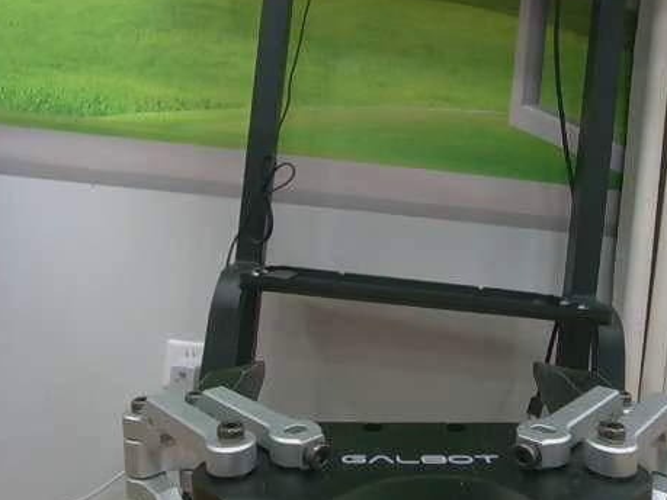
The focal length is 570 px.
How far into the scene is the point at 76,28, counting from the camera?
101.0cm

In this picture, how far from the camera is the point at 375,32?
100.0cm

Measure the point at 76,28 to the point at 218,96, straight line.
27.2cm

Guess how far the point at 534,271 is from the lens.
100.9cm

